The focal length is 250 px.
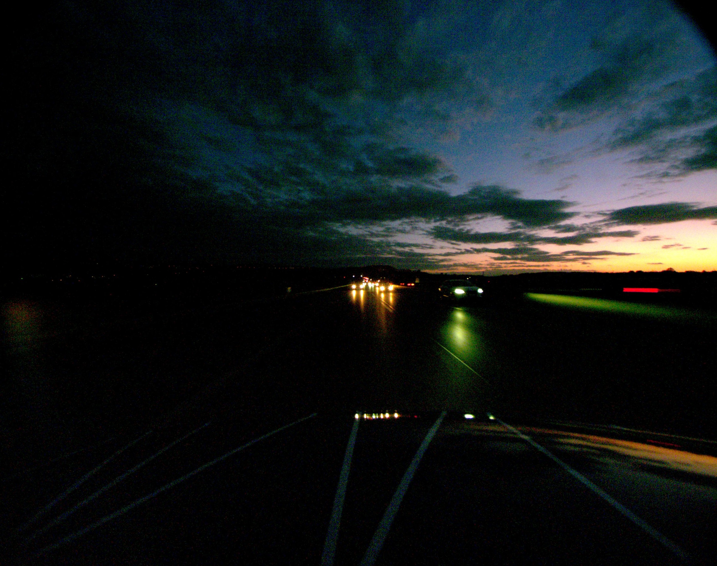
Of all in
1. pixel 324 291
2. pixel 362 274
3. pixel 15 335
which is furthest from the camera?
pixel 362 274

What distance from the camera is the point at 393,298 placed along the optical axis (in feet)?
81.6

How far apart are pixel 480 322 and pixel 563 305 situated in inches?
208

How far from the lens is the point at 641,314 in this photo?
338 inches

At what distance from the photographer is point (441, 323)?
32.6ft

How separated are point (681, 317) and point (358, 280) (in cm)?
5397

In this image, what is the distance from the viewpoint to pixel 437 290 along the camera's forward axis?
20699mm

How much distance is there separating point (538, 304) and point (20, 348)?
18.0 metres

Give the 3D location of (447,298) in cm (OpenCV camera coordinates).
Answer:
(667, 96, 1924)

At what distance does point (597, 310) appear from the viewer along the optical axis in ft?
33.3

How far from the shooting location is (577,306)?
11100 mm

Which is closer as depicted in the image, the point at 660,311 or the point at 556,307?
the point at 660,311

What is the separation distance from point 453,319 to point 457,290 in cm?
911

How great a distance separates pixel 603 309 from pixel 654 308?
174 centimetres

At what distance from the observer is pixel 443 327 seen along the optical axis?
29.2 feet

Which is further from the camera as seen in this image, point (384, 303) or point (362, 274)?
point (362, 274)

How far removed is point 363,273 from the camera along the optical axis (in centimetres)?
6568

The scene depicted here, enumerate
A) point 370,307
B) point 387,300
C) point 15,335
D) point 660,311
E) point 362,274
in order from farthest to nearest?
point 362,274 → point 387,300 → point 370,307 → point 660,311 → point 15,335

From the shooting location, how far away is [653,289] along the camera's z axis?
19.6 meters

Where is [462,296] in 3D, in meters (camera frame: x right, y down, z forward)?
(7.78, 0.83, 19.11)

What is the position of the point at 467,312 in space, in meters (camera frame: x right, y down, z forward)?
(5.39, 1.36, 12.63)

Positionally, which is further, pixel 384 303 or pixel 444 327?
pixel 384 303

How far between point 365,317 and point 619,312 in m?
9.80
